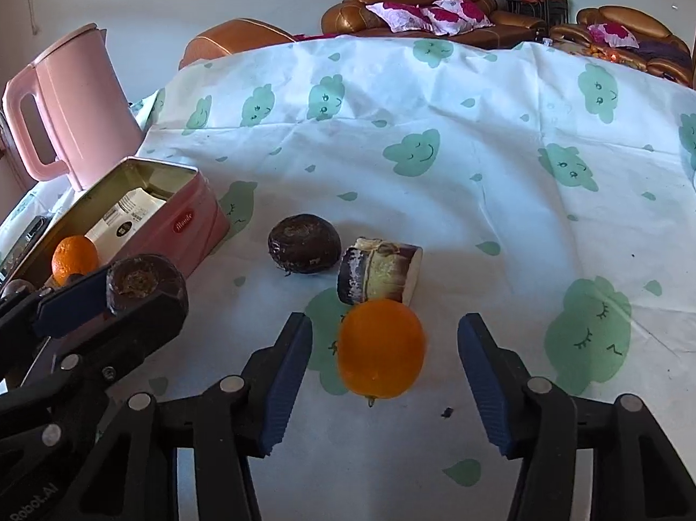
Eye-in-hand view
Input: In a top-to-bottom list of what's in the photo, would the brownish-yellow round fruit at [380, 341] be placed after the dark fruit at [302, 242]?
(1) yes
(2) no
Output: (1) yes
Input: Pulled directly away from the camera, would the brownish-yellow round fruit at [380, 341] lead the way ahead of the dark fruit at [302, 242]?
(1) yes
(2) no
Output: (2) no
